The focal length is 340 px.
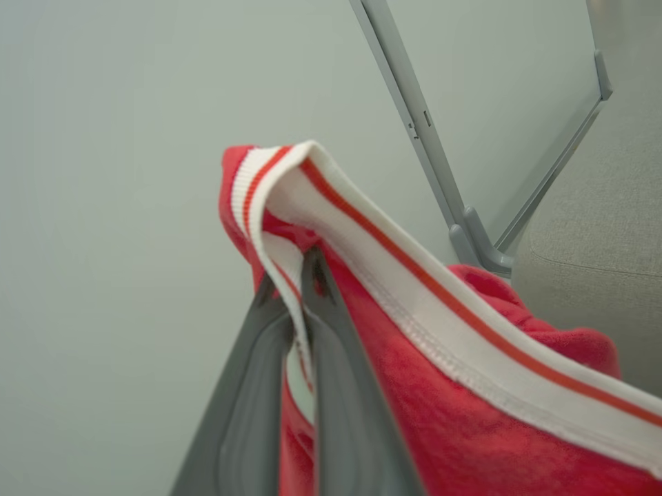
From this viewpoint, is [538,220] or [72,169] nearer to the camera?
[72,169]

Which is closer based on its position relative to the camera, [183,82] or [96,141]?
[96,141]

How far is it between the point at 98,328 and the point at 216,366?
0.18m

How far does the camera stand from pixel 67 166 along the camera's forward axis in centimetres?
33.4

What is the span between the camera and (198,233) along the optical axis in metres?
0.45

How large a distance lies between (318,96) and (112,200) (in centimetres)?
35.7

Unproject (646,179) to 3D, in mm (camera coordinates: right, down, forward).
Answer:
(430, -94, 484)

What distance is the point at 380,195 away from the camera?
2.212 feet

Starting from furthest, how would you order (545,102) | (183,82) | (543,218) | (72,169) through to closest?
(545,102) > (543,218) > (183,82) > (72,169)

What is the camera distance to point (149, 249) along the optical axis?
40.9cm

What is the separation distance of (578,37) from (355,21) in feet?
3.30

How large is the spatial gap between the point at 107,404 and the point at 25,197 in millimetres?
281

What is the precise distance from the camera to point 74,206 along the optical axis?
0.35 m

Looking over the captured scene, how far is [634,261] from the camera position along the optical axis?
1.412 feet

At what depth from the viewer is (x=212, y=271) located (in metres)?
0.47

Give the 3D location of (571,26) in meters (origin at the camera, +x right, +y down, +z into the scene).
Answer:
(0.771, -0.710, 1.092)

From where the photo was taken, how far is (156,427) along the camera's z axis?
0.46 metres

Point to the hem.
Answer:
(370, 241)
